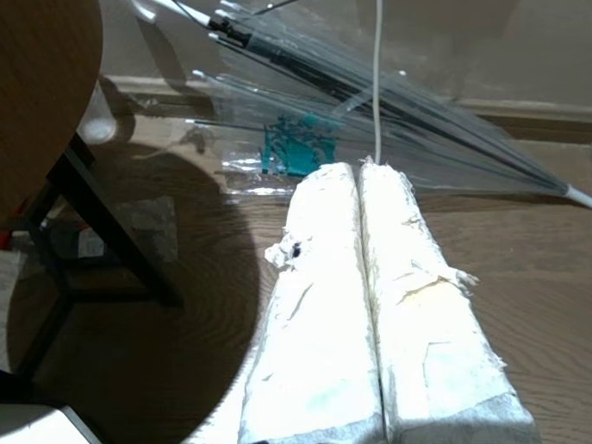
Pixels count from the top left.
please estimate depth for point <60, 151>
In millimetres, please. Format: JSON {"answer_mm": 368}
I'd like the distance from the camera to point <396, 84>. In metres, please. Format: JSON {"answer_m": 0.707}
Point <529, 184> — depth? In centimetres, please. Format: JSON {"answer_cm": 77.5}
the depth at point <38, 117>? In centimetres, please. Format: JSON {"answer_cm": 33.7}
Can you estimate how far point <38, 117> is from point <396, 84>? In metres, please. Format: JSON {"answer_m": 0.482}
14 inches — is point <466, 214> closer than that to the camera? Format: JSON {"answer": false}
